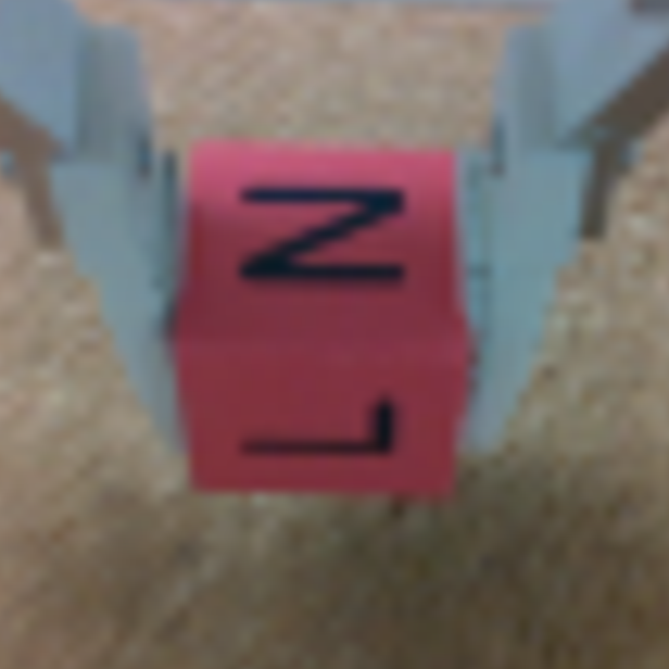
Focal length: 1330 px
The surface at (195, 107) or the surface at (208, 536): which one is nearer the camera? -> the surface at (208, 536)
Tell me whether the surface at (233, 321) is closer to the camera than the surface at (372, 119). -> yes
Would you say the surface at (296, 132) or the surface at (347, 574) is farther from the camera? -> the surface at (296, 132)
Give me the range from the camera to the surface at (258, 637). Give it in mm. -> 204 mm
